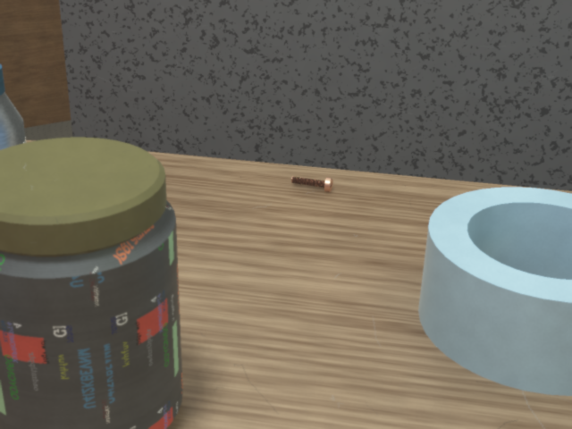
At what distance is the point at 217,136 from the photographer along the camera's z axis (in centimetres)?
93.9

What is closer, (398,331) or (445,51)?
(398,331)

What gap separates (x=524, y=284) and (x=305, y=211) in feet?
0.618

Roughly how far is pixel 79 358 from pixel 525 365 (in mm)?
189

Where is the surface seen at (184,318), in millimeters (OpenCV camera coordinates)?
(-50, 51, 397)

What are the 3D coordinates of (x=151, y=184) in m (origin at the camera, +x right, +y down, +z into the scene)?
(-0.047, -0.010, 0.281)

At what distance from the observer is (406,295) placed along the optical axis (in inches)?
16.59

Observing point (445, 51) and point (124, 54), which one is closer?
point (445, 51)

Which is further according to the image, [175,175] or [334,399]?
[175,175]

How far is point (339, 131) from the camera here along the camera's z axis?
91.1cm

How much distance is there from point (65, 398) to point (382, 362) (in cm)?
14.9

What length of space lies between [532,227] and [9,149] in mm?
262

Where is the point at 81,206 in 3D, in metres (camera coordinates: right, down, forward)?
(-0.067, -0.003, 0.265)

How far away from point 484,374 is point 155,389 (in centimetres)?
15.0

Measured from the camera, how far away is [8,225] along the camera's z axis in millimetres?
258

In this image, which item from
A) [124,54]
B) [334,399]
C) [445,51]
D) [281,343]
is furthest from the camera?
[124,54]

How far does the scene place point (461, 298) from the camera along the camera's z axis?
1.174ft

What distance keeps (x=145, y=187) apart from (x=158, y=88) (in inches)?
26.29

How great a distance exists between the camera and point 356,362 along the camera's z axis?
1.212 ft

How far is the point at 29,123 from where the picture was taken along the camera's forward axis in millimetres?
3086

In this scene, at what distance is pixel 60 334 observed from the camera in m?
0.272

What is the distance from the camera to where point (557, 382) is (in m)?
0.350

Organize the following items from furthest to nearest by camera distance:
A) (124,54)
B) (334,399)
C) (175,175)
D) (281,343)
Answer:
(124,54), (175,175), (281,343), (334,399)
